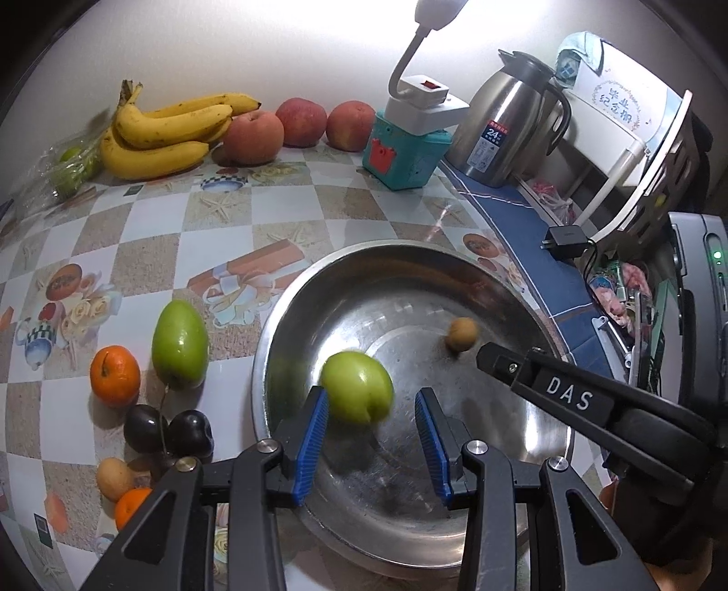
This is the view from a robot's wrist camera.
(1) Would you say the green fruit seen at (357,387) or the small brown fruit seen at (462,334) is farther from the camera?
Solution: The small brown fruit lies farther out.
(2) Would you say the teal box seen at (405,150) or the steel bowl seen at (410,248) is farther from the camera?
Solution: The teal box lies farther out.
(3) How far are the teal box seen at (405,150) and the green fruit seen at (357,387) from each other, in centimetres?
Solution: Approximately 26.2cm.
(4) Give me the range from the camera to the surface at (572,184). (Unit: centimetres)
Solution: The surface at (572,184) sits about 62.3cm away.
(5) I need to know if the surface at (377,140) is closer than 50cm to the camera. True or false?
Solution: True.
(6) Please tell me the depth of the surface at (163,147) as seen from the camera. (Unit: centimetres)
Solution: Depth: 20.6cm.
